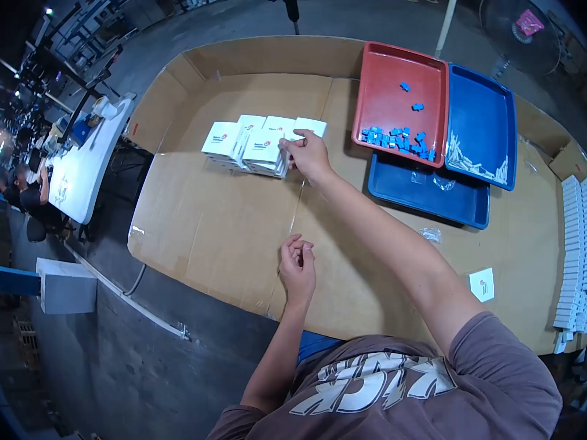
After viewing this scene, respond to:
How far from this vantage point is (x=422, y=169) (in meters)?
0.530

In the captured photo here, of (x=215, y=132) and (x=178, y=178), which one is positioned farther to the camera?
(x=178, y=178)

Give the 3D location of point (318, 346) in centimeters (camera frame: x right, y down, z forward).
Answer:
(6.3, 32.1, 51.1)

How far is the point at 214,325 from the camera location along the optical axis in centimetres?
129.9

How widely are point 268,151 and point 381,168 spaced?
0.291 metres

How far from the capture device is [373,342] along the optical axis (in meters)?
0.379

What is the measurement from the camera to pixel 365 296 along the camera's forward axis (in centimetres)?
49.6

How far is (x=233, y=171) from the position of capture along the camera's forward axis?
627 mm

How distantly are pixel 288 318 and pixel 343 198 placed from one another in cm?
26.9

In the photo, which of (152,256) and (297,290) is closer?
(297,290)

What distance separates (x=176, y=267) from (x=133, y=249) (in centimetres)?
23.0

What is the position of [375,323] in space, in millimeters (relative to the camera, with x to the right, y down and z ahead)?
(195, 244, 473)

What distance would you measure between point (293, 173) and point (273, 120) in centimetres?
16.8

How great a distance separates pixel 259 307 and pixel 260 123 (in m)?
0.498

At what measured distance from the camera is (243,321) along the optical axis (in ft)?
4.217

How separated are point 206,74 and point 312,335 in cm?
97.6

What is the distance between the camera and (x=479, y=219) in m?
0.432

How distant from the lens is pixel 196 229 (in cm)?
61.1

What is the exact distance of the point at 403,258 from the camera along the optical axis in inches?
12.96

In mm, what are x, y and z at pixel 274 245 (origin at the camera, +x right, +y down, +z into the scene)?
(-47, 63, 563)
